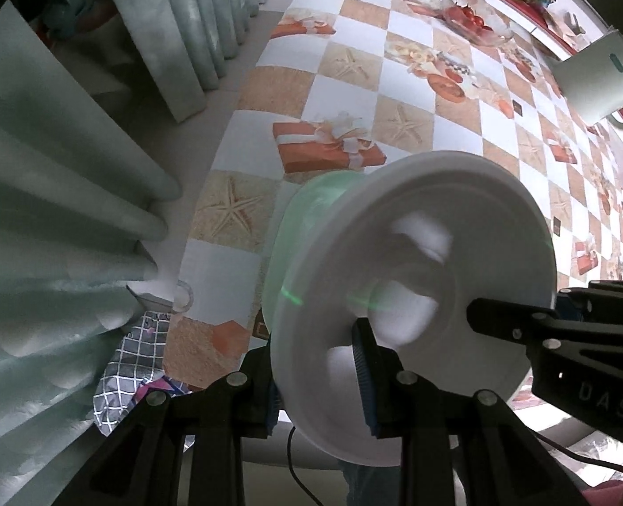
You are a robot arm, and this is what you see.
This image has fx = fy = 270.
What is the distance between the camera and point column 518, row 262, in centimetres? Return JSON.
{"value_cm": 11.1}

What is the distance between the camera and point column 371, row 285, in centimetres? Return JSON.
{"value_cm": 13.1}

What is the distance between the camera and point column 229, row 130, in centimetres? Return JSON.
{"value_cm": 21.8}

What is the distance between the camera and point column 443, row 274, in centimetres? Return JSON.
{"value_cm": 13.4}

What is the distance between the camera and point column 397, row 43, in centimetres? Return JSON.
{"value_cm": 25.1}

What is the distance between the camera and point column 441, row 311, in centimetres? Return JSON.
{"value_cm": 13.8}

